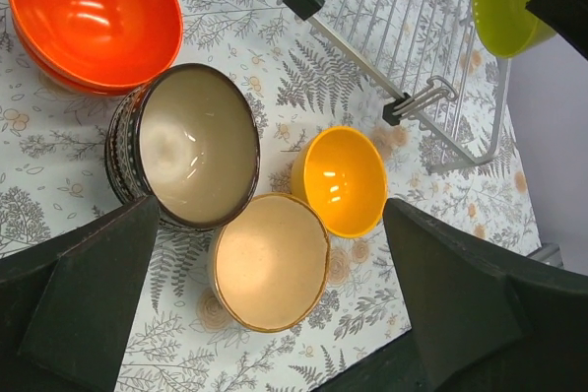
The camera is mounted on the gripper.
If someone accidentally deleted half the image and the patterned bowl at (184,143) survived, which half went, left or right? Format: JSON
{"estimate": "right"}
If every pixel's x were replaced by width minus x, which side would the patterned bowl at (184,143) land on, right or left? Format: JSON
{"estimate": "right"}
